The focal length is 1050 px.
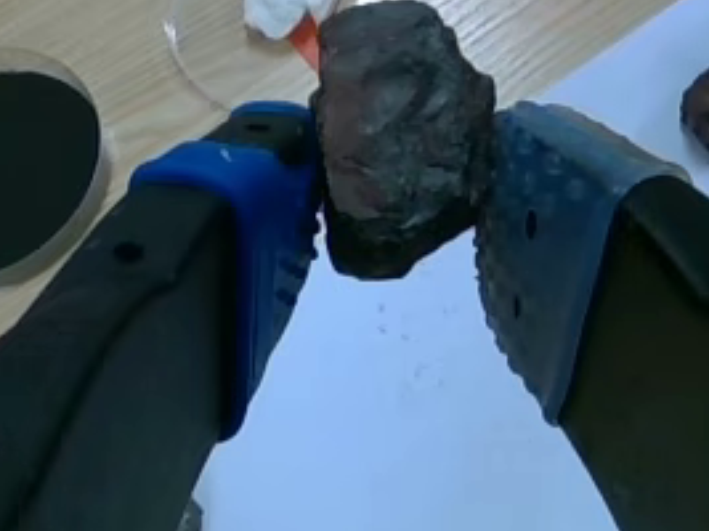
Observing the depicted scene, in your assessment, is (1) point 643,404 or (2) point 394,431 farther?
(2) point 394,431

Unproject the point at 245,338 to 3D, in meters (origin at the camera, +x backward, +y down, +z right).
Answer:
(-0.127, 0.009, -0.013)

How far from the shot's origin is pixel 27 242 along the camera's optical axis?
32.8 cm

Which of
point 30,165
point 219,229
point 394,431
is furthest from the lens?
point 30,165

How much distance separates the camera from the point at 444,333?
313 millimetres

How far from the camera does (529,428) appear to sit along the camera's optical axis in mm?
301

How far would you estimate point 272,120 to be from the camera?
13.9cm

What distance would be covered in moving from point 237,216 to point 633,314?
0.145ft

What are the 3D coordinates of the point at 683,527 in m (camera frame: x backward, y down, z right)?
(-0.109, 0.026, 0.032)

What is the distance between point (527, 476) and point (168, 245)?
0.210 metres

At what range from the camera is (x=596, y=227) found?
0.386 ft

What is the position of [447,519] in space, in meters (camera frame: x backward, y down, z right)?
(-0.294, 0.068, 0.024)

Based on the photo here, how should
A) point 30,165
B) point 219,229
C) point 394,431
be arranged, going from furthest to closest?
point 30,165, point 394,431, point 219,229

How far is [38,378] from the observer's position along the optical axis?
85mm

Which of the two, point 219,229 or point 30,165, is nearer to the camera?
point 219,229

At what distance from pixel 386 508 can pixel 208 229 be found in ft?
0.652

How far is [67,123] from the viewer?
344 mm

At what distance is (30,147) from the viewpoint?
13.49 inches

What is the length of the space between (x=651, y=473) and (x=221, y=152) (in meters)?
0.060

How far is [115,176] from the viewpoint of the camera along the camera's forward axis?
340 millimetres

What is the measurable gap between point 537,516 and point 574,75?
0.139 metres

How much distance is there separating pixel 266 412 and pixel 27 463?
0.766 ft
